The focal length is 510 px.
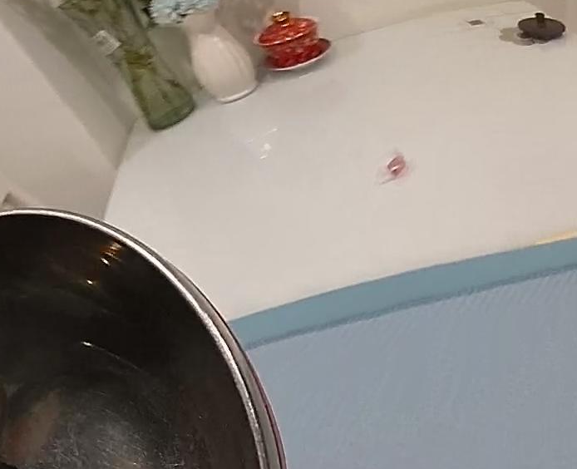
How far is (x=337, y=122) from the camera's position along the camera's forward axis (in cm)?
67.6

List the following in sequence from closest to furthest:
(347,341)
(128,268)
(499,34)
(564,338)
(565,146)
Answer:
(128,268) < (564,338) < (347,341) < (565,146) < (499,34)

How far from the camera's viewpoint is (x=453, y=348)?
360 mm

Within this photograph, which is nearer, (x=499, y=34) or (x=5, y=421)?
(x=5, y=421)

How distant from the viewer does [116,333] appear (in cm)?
12.6

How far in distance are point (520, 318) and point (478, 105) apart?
344 millimetres

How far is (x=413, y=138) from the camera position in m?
0.594

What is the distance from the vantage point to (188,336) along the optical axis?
0.112 metres

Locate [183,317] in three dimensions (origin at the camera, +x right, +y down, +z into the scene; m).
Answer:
(-0.023, 0.018, 0.110)

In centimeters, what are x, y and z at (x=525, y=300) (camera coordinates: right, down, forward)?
(18.4, 4.0, 36.8)

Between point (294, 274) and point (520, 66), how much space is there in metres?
0.473

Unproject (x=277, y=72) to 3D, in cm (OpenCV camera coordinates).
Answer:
(-1.3, -28.6, 87.1)

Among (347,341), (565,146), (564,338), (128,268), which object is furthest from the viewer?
(565,146)

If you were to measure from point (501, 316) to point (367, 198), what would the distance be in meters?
0.210

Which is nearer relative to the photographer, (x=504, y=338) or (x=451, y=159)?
(x=504, y=338)

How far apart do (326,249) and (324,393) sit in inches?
6.58

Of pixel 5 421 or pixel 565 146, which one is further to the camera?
pixel 565 146

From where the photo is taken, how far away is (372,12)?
876 millimetres

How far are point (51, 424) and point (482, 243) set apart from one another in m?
0.396

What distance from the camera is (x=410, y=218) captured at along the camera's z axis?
0.492m

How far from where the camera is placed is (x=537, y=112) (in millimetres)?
567

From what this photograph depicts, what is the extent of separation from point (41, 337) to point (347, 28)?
889 mm

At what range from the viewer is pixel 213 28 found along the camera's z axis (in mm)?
775
